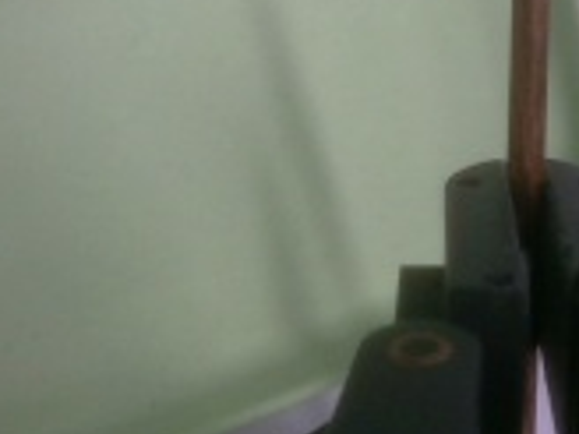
Prompt: Tell me the distance between the camera and the surface at (65, 33).
Response: From where the picture was taken, the surface at (65, 33) is about 14.0 centimetres away.

Prompt: What is the distance between the camera and the tray at (58, 188)?
Response: In camera coordinates, the tray at (58, 188) has a depth of 14.4 centimetres.

Prompt: What depth does the camera see the surface at (188, 276) at?
Response: In camera coordinates, the surface at (188, 276) has a depth of 15.0 centimetres.

Prompt: Find the depth of the surface at (142, 192).
Response: From the lens, the surface at (142, 192) is about 14.7 centimetres away.

Prompt: which of the surface at (566, 396) and the surface at (390, 135) does the camera see from farther away
Response: Seen from the camera, of the surface at (566, 396) and the surface at (390, 135) the further one is the surface at (390, 135).

Prompt: depth of the surface at (287, 224)
Response: The surface at (287, 224) has a depth from the camera of 15.2 centimetres.

